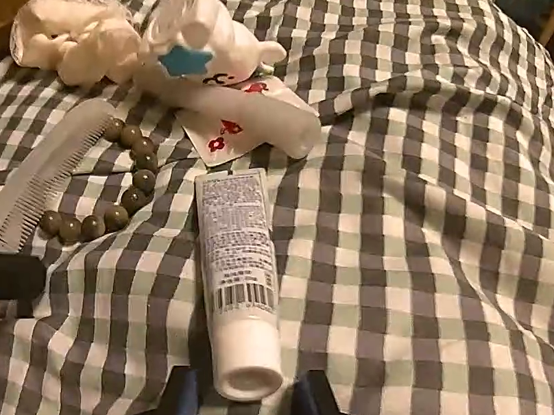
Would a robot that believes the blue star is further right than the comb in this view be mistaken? No.
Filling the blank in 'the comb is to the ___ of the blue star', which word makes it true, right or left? Left.
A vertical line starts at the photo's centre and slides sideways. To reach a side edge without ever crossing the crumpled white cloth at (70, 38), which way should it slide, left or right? Right.
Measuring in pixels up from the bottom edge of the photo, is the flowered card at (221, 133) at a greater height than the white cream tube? Yes.
